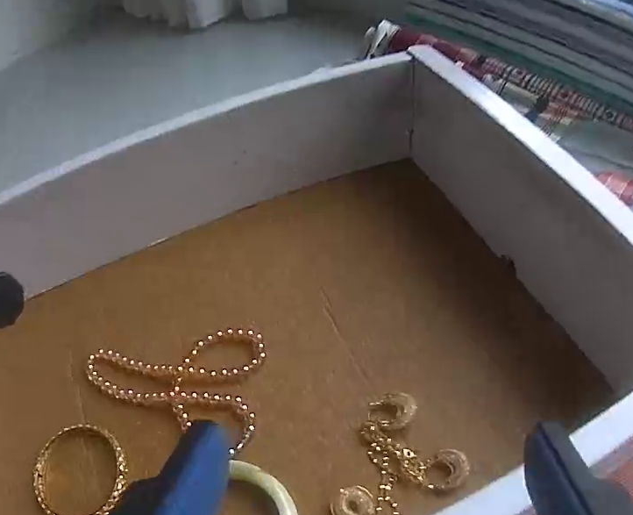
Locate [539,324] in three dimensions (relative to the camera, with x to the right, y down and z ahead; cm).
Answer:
(14.3, 4.2, 32.4)

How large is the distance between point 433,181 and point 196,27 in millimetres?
490

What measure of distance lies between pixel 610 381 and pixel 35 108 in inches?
28.50

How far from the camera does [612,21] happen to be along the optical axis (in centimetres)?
43.6

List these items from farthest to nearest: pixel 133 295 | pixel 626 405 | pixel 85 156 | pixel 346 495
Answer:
pixel 133 295 > pixel 85 156 > pixel 346 495 > pixel 626 405

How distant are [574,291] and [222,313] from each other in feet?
0.75

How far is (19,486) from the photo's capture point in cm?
28.3

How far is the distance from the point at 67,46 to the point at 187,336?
68.2 cm

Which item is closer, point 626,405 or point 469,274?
point 626,405

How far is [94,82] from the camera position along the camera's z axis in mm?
666

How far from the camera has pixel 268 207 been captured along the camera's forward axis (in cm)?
42.7

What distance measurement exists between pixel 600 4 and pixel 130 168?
1.504 ft

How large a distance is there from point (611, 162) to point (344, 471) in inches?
14.17

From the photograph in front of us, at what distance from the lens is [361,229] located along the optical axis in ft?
1.31

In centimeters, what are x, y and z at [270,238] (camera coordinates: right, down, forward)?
(-3.5, -1.4, 40.3)

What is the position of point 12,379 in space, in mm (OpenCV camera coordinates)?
(-223, 85, 340)

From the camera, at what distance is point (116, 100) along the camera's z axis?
2.021ft

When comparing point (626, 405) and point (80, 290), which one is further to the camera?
point (80, 290)

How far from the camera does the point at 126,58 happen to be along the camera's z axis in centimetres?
70.3

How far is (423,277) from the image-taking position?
362mm

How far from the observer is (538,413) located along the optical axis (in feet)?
0.93

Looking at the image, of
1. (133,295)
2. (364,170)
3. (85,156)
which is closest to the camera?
(85,156)

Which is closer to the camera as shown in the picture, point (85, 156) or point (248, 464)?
point (248, 464)
